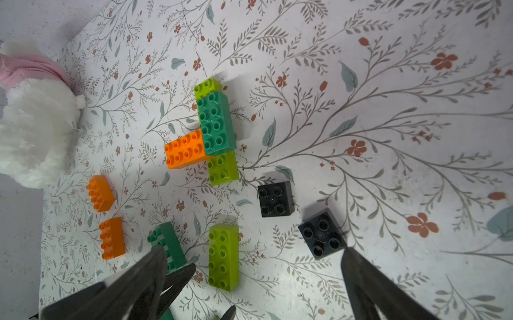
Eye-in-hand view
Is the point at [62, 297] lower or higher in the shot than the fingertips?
The point at [62, 297] is lower in the shot.

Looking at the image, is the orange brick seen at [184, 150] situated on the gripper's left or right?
Should be left.

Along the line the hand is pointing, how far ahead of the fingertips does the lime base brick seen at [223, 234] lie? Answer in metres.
It's 0.090 m.

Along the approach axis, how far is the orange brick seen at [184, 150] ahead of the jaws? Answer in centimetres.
About 14.0 cm along the axis.

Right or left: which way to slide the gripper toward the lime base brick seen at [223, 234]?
Looks like left.

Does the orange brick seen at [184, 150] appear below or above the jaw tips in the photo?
In the photo, the orange brick seen at [184, 150] is above the jaw tips.

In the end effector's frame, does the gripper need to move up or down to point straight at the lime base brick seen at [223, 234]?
The gripper should go down.

